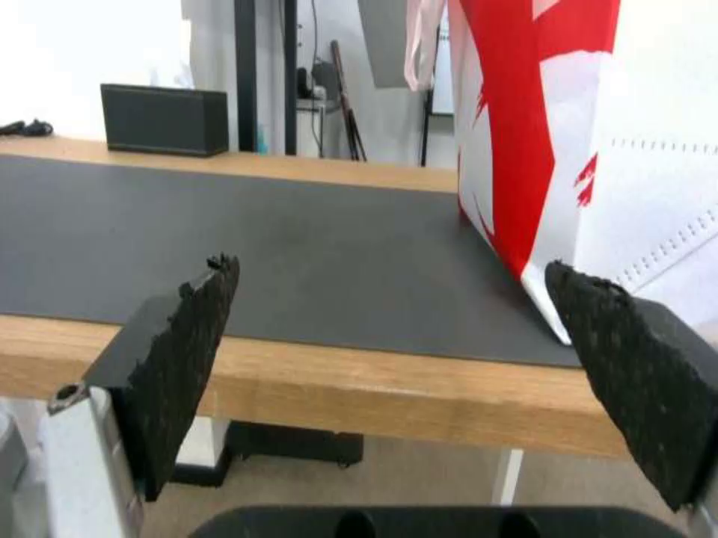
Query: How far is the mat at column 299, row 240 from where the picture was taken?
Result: It's 36.7 centimetres away.
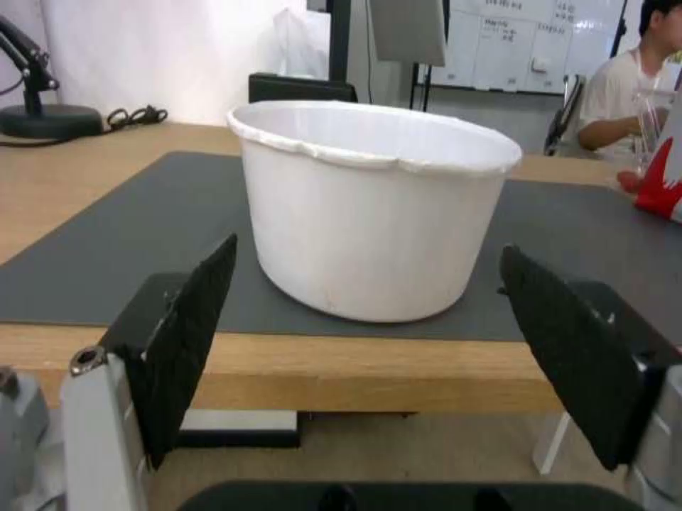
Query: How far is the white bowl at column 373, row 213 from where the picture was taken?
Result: It's 20.2 centimetres away.
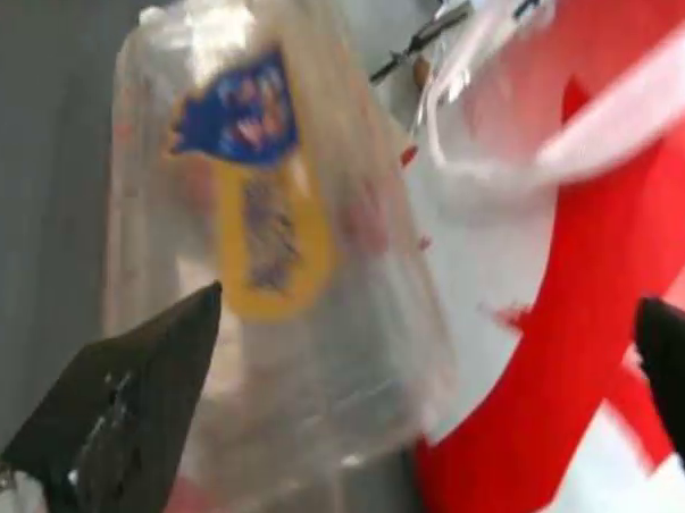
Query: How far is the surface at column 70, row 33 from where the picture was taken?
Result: It's 27.8 centimetres away.
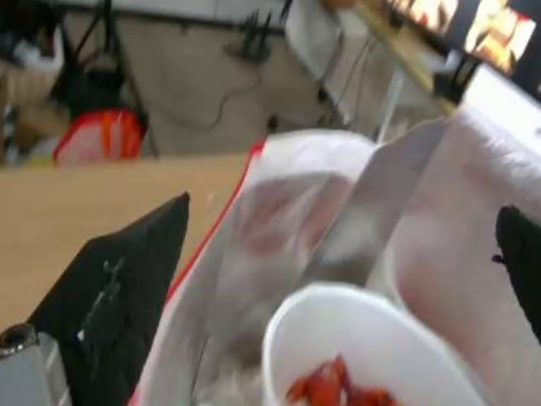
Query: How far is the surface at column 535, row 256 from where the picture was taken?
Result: It's 9.6 centimetres away.
